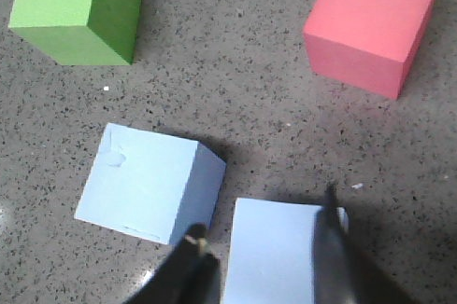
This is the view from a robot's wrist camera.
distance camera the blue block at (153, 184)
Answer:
I'd say 26.1cm.
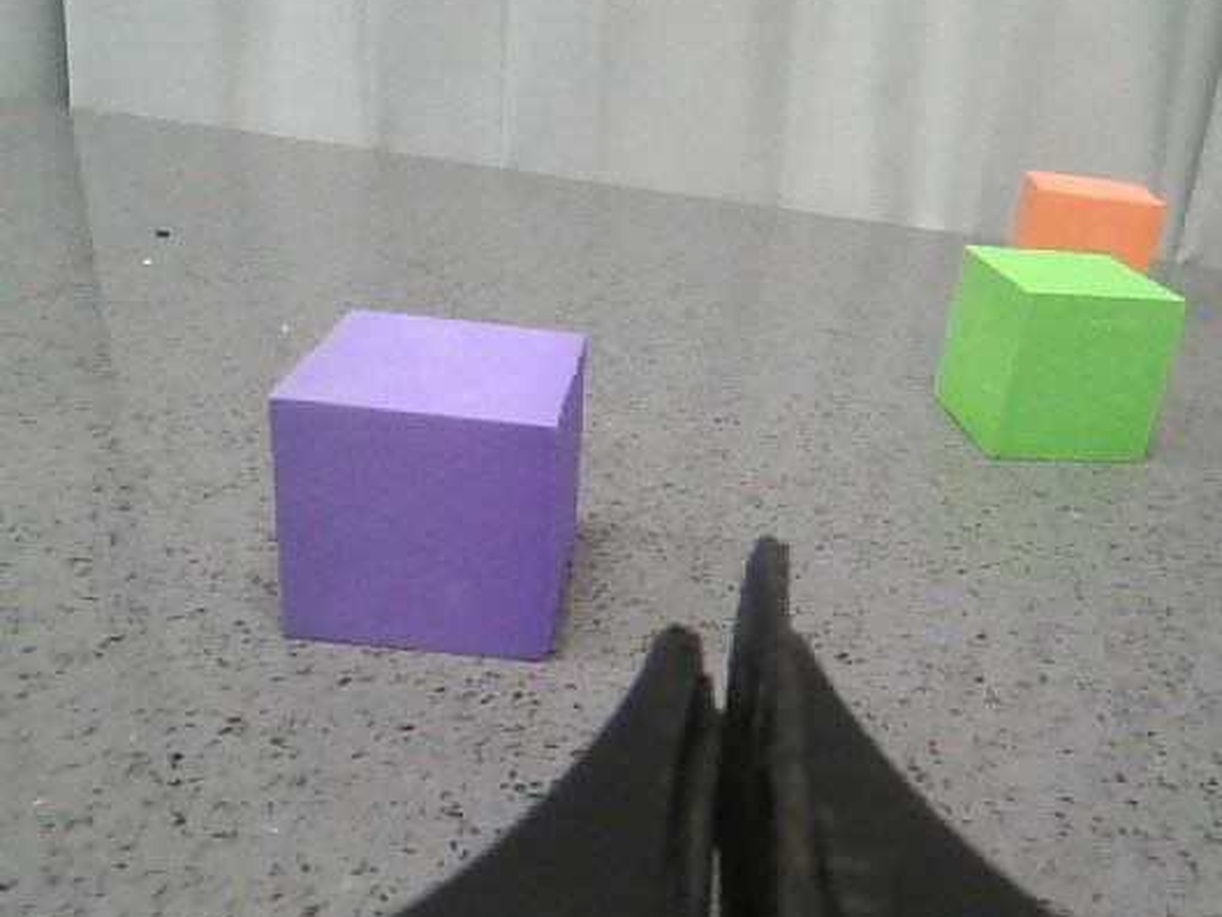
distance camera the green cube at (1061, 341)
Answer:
I'd say 39.0cm.
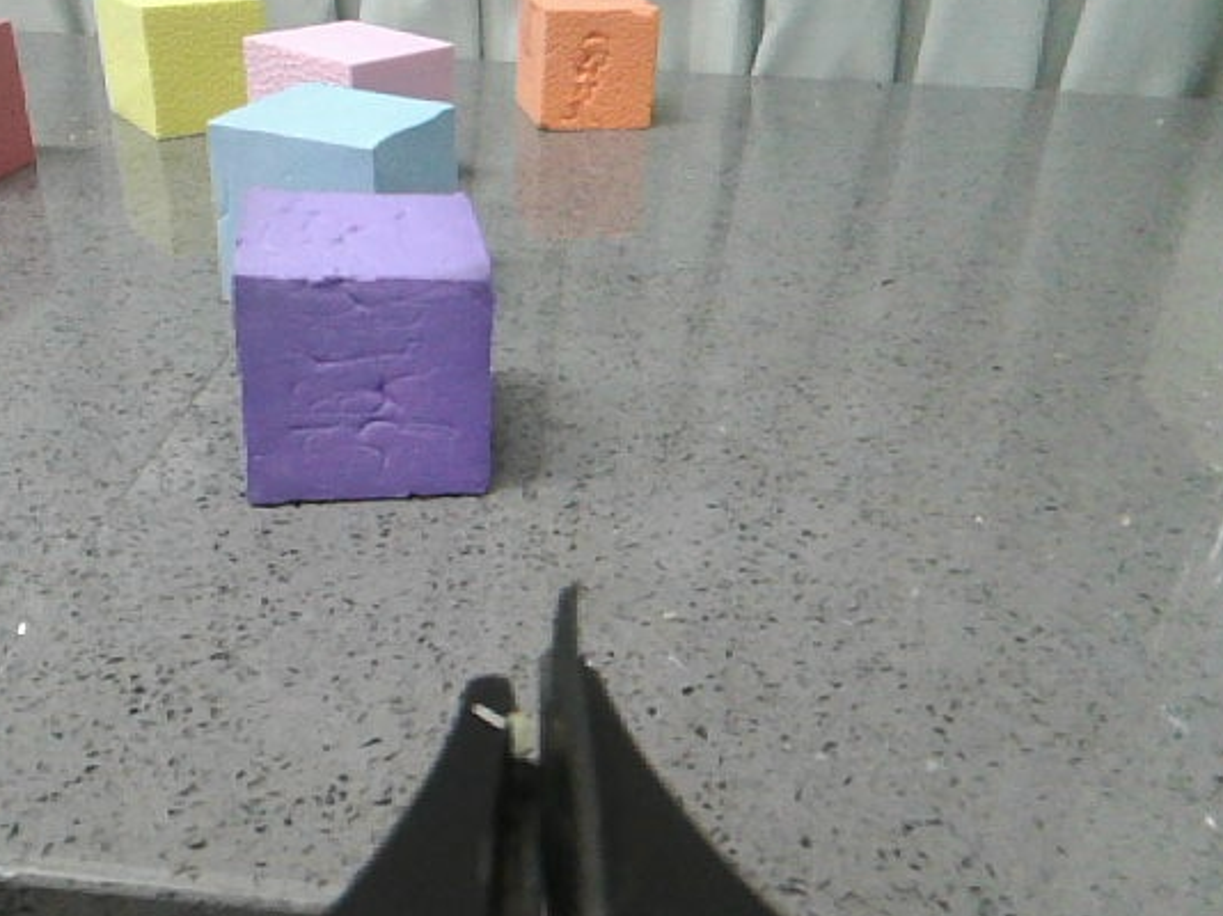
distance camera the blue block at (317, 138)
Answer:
I'd say 33.8cm.
